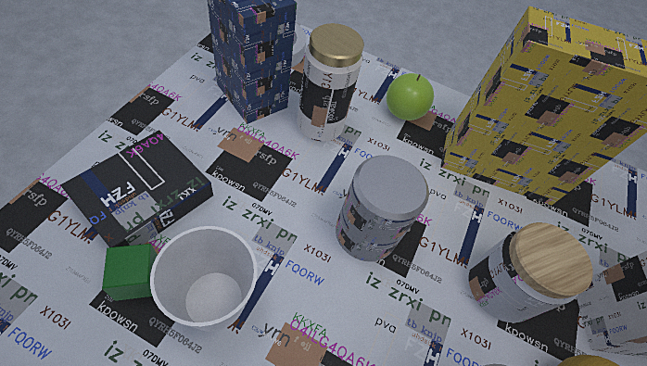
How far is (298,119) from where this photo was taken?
0.51 meters

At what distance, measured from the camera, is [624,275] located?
0.39 meters

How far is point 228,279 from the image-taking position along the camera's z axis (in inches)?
15.55

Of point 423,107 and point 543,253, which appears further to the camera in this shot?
point 423,107

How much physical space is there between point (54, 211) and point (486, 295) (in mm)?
481

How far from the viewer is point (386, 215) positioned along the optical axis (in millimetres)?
345

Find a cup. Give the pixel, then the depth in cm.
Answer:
[204, 278], 39.2 cm

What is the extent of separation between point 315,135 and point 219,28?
0.18 m

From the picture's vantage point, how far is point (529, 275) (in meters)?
0.35

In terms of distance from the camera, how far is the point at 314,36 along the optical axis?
0.42 meters

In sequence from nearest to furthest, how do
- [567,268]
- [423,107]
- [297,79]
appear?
[567,268], [423,107], [297,79]

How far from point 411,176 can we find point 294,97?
26.0 cm

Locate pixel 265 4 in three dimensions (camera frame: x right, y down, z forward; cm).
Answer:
(-6.2, -19.2, 40.6)

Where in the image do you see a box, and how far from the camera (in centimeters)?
(563,105), 40.1 centimeters

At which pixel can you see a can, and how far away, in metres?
[380, 207], 0.347 metres

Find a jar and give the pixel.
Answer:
[328,80]

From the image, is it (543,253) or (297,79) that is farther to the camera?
(297,79)

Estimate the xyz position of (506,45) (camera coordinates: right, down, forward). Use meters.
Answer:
(0.199, -0.150, 0.424)

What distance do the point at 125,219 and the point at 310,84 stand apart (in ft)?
0.83

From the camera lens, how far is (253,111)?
1.668 ft

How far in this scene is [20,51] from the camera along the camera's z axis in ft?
4.82
